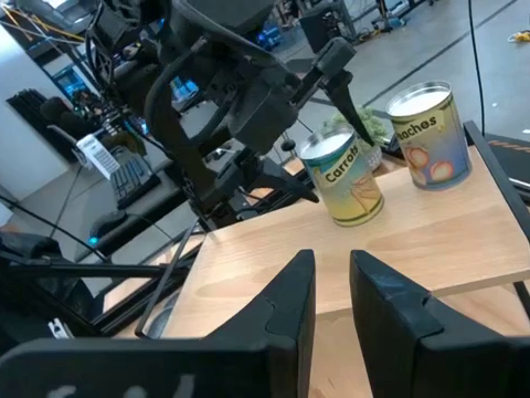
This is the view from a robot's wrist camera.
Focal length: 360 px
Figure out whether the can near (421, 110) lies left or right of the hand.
Confirmed: right.
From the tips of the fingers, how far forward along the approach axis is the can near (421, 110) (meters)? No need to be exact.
The can near (421, 110) is 0.26m ahead.
